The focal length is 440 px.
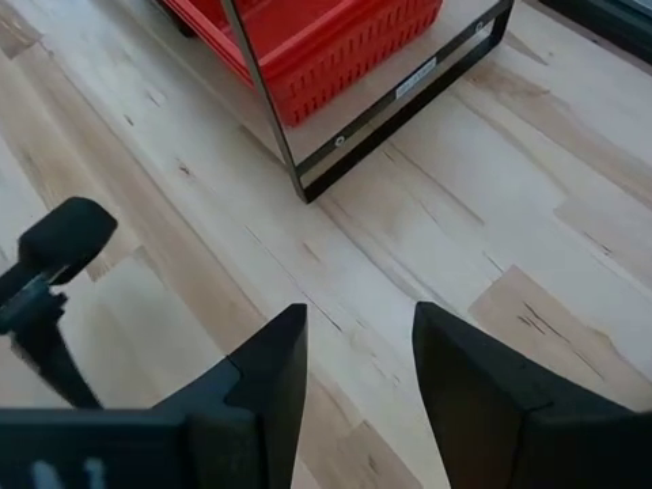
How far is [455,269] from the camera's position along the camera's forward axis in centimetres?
28.7

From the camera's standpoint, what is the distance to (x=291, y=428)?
84 mm

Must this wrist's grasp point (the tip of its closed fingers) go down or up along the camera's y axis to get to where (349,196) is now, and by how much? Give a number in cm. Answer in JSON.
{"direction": "up", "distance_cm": 5.4}

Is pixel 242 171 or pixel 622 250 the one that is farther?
pixel 242 171

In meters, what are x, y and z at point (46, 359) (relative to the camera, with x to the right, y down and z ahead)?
(-0.134, 0.055, 0.210)

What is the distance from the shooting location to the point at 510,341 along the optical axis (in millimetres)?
266

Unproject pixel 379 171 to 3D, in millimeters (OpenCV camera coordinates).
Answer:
(39, -52, 322)

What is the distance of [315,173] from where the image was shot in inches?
11.84

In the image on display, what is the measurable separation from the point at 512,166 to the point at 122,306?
290 mm

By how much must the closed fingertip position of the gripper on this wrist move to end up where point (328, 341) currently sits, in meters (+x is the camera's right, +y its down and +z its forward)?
(-0.008, 0.042, 0.171)

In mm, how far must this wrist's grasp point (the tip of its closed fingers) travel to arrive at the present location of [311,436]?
178

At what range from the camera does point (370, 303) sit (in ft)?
0.939

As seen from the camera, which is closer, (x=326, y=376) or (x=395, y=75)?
(x=326, y=376)

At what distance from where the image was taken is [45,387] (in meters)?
0.292

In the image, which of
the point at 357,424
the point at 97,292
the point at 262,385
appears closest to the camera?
the point at 262,385

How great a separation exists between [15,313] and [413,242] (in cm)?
22.6

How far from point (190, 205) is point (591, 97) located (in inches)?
11.97

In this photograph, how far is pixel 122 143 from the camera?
366 millimetres

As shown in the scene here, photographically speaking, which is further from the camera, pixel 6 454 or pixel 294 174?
pixel 294 174

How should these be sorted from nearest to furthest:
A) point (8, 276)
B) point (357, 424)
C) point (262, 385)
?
1. point (262, 385)
2. point (8, 276)
3. point (357, 424)

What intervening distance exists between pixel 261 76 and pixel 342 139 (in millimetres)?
103

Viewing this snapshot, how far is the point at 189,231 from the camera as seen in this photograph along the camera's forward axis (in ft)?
1.064

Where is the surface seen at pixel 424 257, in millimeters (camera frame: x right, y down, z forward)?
(65, 9, 293)

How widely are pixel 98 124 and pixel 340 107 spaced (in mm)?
223

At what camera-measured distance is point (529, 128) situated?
12.58 inches

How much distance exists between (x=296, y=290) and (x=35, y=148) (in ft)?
0.886

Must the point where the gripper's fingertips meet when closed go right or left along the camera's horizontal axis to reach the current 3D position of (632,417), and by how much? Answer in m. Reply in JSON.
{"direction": "right", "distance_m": 0.018}
